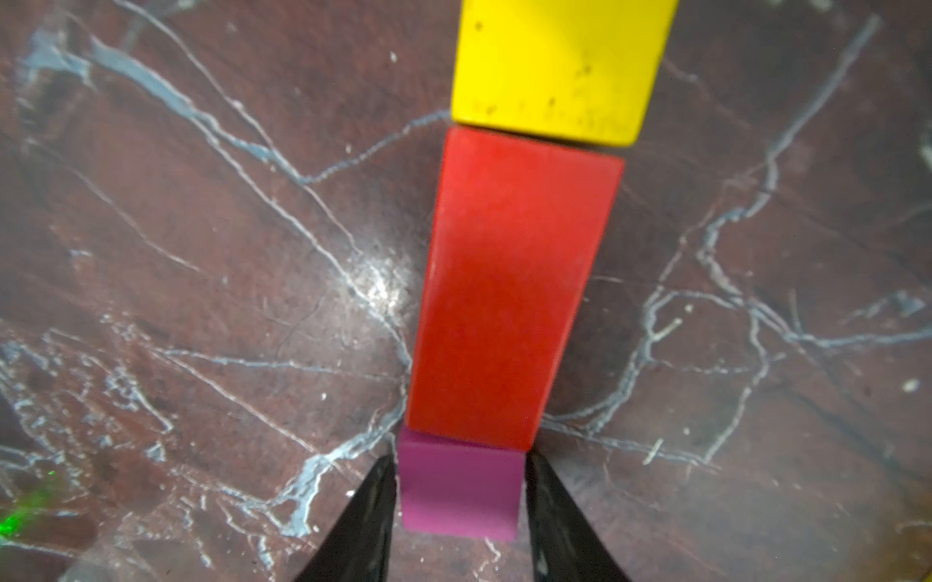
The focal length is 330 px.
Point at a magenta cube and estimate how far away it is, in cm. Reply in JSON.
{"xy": [459, 492], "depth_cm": 8.1}
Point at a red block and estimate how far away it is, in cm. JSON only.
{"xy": [509, 291], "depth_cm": 6.1}
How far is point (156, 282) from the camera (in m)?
0.085
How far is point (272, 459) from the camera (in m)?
0.104
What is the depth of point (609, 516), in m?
0.100
